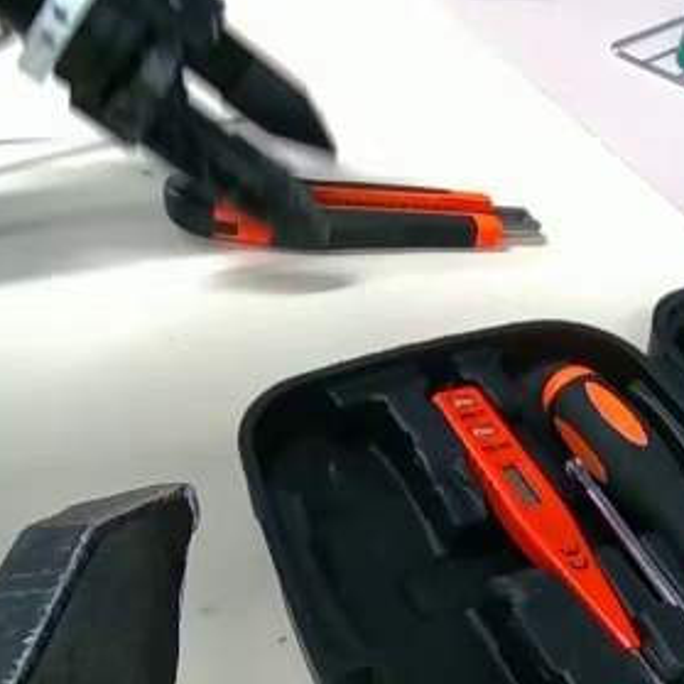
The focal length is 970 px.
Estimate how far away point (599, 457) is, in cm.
29.6
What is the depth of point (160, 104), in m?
0.334
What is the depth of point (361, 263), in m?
0.397
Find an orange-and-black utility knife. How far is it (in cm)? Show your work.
Pixel: (364, 214)
Endpoints: (350, 252), (352, 183)
Size in the image = sqrt((352 - 350)^2 + (252 - 183)^2) = 69 px
Real size: about 2.7 cm
Depth = focal length * real size / size in the image = 970 * 2.7 / 69 = 38.0 cm
